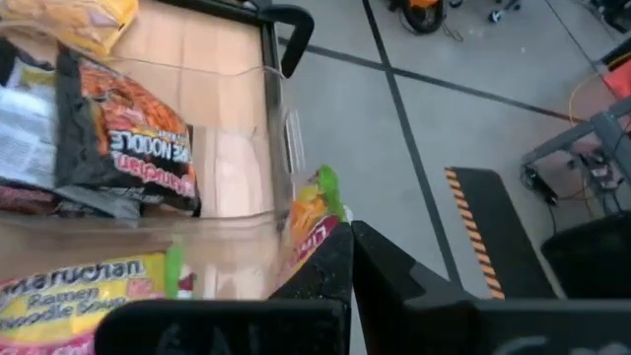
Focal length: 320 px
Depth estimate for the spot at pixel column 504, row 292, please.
1.61 meters
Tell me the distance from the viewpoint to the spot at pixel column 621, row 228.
1.56 meters
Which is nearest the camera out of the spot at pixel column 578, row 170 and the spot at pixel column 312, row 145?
The spot at pixel column 312, row 145
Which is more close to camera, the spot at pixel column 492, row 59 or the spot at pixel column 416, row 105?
The spot at pixel column 416, row 105
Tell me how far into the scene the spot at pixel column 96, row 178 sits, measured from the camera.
0.23 meters
